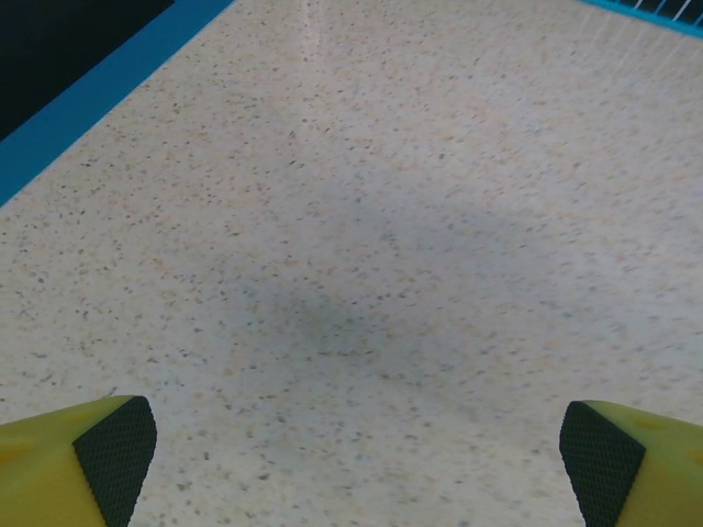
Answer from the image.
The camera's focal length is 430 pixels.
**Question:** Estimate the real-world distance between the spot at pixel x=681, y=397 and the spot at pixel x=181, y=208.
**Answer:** Approximately 30 centimeters.

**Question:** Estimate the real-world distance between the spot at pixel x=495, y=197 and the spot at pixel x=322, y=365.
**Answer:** Approximately 16 centimeters.

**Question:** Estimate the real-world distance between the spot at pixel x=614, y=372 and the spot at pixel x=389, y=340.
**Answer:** Approximately 12 centimeters.

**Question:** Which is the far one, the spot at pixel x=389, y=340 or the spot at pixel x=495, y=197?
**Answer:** The spot at pixel x=495, y=197 is deeper.

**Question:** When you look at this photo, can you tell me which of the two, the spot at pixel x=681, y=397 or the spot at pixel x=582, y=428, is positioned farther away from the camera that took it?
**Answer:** I'd go with the spot at pixel x=681, y=397.

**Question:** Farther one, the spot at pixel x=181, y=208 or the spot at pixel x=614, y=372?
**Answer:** The spot at pixel x=181, y=208, by depth.

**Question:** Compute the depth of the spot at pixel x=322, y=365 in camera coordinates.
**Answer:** Close to 22 centimeters.

